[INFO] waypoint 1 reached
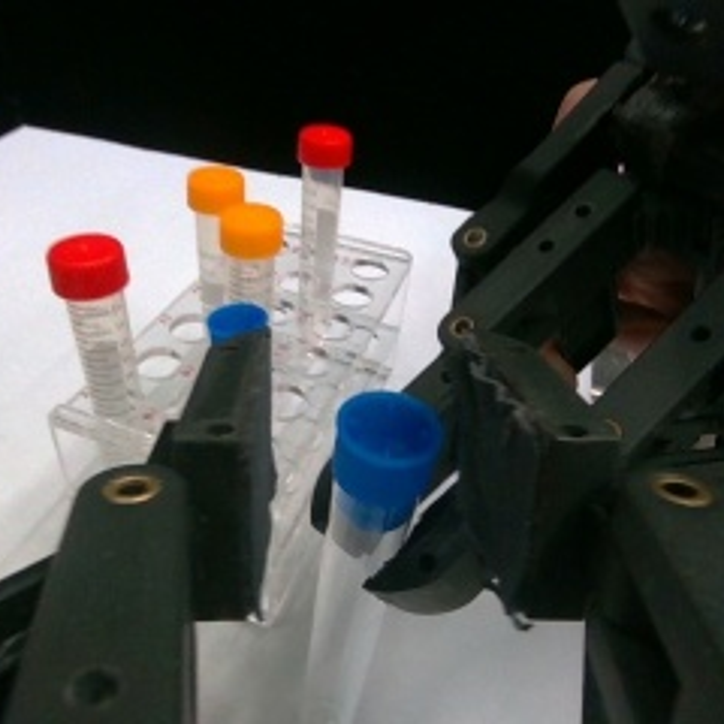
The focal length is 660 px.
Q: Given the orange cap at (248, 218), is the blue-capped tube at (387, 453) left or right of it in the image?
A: right
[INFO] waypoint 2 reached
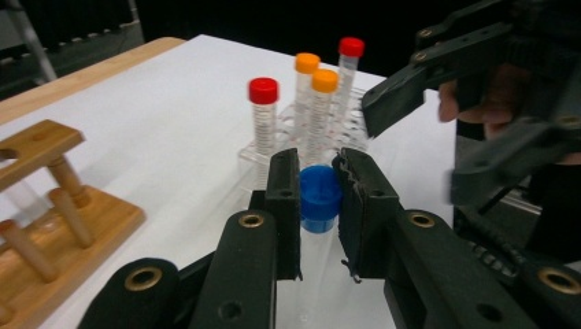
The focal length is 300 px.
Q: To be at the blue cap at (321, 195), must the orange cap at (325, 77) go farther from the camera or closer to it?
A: closer
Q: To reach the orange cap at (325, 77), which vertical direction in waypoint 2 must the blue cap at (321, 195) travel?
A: up
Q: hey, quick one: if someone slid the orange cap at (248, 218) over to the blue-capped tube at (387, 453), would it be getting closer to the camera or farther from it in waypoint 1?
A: closer
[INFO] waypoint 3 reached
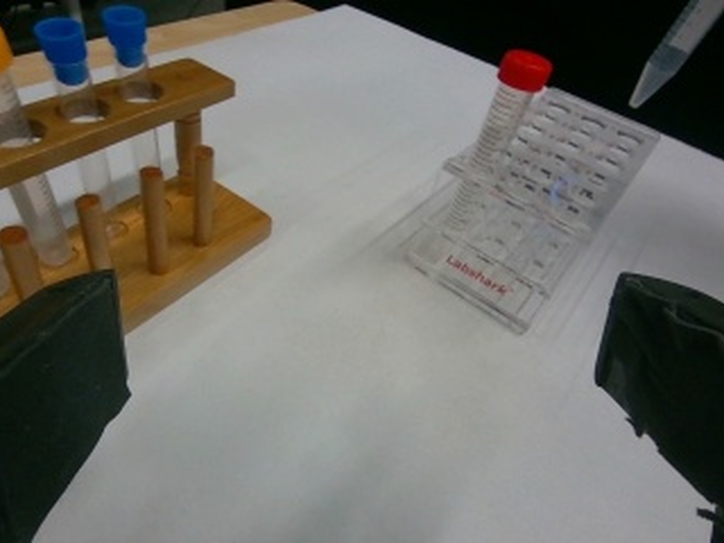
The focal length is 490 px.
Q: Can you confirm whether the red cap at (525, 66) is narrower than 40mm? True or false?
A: True.
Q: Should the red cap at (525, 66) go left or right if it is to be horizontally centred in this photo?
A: left
